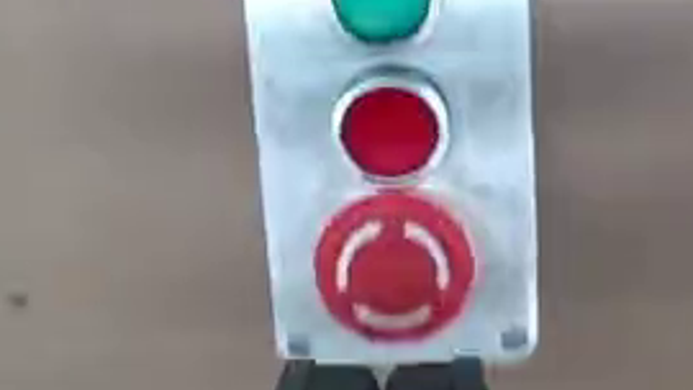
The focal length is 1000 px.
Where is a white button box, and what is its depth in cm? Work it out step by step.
Location: (378, 29)
Edges: (248, 40), (530, 27)
Size in the image = √((530 - 248)² + (40 - 27)²) = 282 px
Real size ≈ 7.0 cm
Depth = focal length × real size / size in the image = 1000 × 7.0 / 282 = 24.8 cm
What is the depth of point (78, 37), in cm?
31.9
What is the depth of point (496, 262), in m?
0.258
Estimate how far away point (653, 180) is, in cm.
32.4
